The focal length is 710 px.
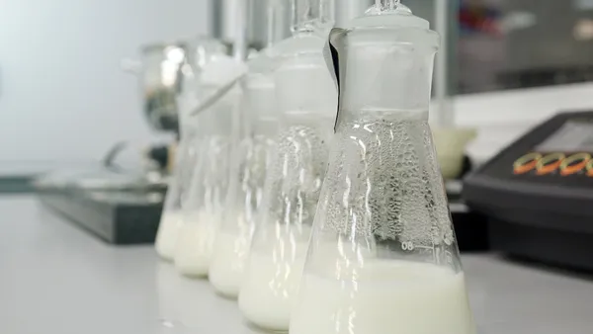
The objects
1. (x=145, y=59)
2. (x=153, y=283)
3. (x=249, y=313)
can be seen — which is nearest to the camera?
(x=249, y=313)

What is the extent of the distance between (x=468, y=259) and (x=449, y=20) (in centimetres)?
89

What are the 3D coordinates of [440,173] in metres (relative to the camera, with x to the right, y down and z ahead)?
(0.08, 0.00, 0.40)

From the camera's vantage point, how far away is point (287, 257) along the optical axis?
45 centimetres

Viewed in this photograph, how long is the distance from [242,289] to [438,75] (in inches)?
46.6

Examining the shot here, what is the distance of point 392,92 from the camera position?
14.6 inches

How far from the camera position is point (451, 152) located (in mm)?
988

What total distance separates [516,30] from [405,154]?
1052 millimetres

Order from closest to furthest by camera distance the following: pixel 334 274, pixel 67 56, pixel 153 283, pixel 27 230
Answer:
pixel 334 274
pixel 153 283
pixel 27 230
pixel 67 56

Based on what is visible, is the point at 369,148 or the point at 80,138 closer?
the point at 369,148

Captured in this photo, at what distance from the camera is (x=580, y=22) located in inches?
45.6

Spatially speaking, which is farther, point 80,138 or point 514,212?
point 80,138

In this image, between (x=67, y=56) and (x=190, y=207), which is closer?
(x=190, y=207)

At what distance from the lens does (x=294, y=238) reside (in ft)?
1.49

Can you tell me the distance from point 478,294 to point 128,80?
2.05 metres

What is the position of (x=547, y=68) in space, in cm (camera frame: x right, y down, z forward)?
(44, -17, 125)

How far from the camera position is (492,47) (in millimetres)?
1408

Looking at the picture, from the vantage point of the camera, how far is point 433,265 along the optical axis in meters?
0.38

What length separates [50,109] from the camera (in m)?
2.38

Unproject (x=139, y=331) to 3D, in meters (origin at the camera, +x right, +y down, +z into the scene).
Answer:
(-0.10, 0.11, 0.48)

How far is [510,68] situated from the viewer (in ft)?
4.44

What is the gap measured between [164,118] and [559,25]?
713 millimetres

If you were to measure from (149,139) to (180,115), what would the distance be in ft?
5.83
